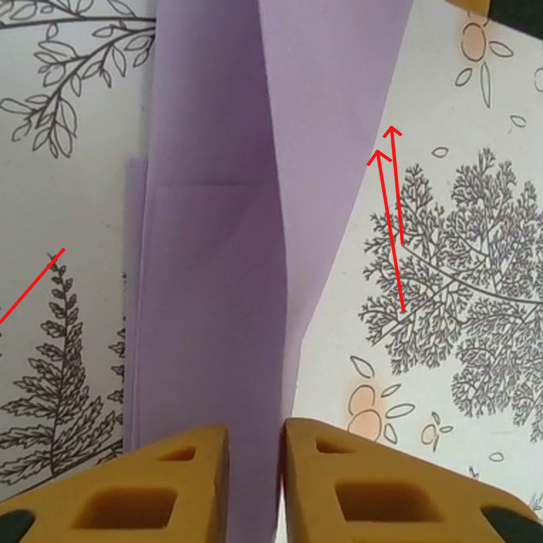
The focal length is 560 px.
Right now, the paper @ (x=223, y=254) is 0.033 meters from the gripper tips.
